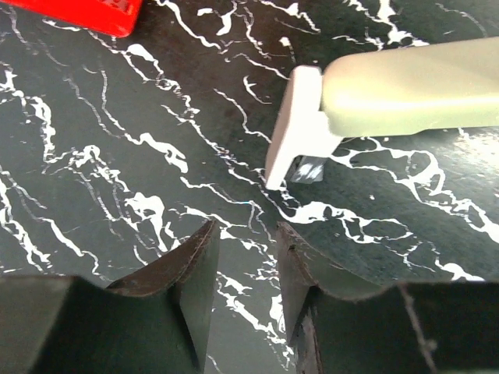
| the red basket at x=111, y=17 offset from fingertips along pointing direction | 149 millimeters. |
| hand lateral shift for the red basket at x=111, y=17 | 98 millimeters to the left. |
